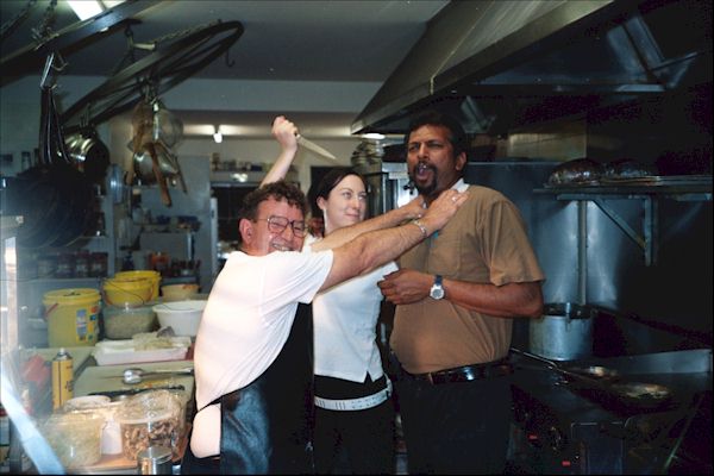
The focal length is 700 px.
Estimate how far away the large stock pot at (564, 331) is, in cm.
313.5
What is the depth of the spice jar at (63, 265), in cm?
532.4
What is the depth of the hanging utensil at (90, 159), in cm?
465.6
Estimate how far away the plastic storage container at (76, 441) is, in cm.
181.1
